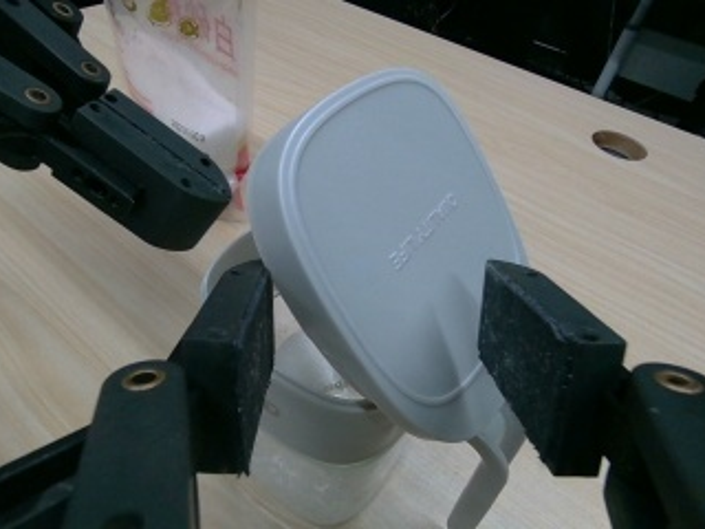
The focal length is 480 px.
Prompt: Which of the two, the point at (340,508) or the point at (311,148), is further from the camera?
Response: The point at (340,508)

Prompt: how far away is the point at (646,78) from the point at (340,508)
[cm]
Response: ~173.1 cm

Prompt: How far are the point at (311,148) and the point at (525,135) from each other? [cm]
Response: ~39.3 cm

